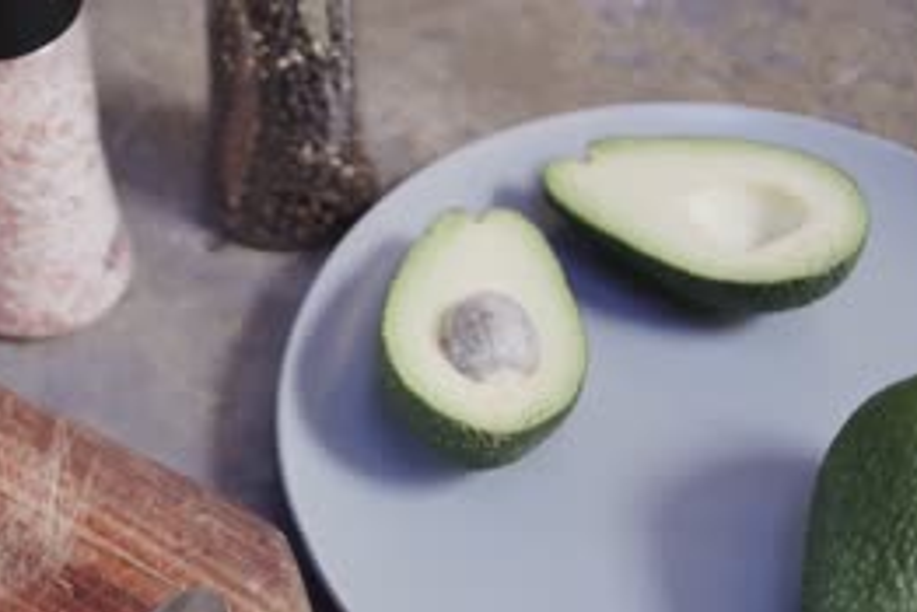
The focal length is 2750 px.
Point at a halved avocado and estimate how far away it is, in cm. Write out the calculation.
Location: (715, 218)
Opposite edges: (547, 183), (862, 246)
Apparent span = √((862 − 547)² + (246 − 183)²) = 321 px
Real span ≈ 10.5 cm
Distance from the camera = focal length × real span ÷ apparent span = 2750 × 10.5 ÷ 321 = 90.0 cm
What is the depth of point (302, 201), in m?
0.96
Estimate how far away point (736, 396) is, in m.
0.91
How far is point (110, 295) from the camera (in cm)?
95.9
